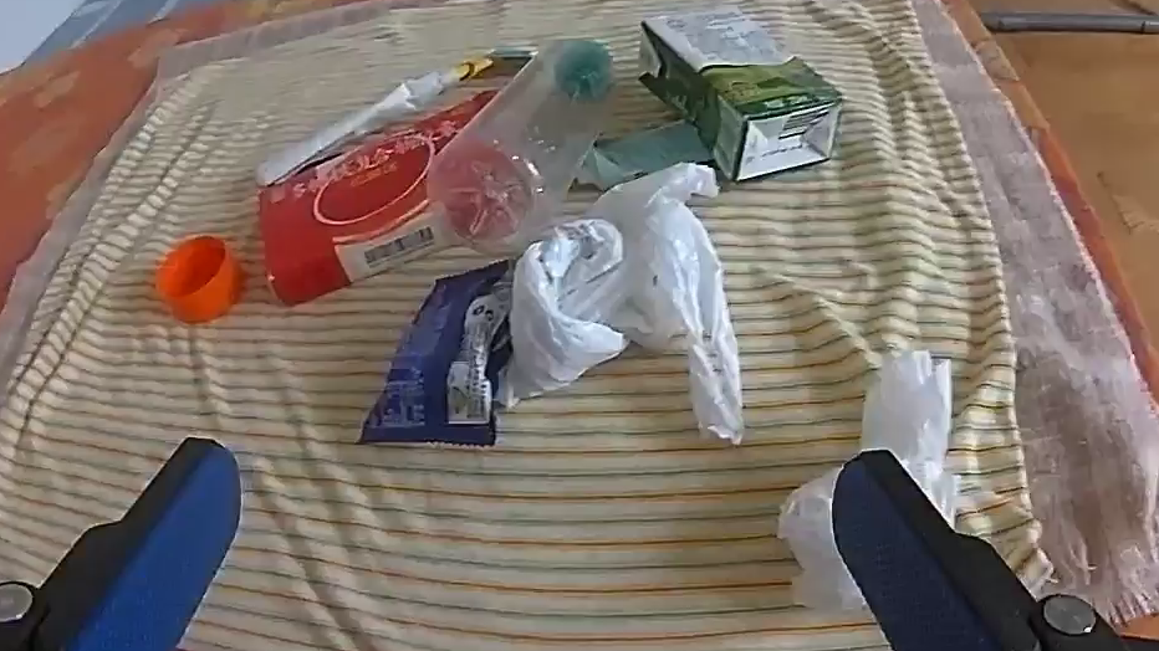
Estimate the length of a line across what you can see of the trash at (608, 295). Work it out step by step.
Real size ~ 8.5 cm
Edges: (515, 289), (726, 304)
Size in the image = sqrt((726 - 515)**2 + (304 - 289)**2) = 212 px
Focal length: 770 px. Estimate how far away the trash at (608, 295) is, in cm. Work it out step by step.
Distance from the camera = focal length * real size / size in the image = 770 * 8.5 / 212 = 30.9 cm
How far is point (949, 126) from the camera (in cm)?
38.7
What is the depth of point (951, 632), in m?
0.070
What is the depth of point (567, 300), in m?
0.297
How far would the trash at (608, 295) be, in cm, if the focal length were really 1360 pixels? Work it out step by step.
Distance from the camera = focal length * real size / size in the image = 1360 * 8.5 / 212 = 54.5 cm
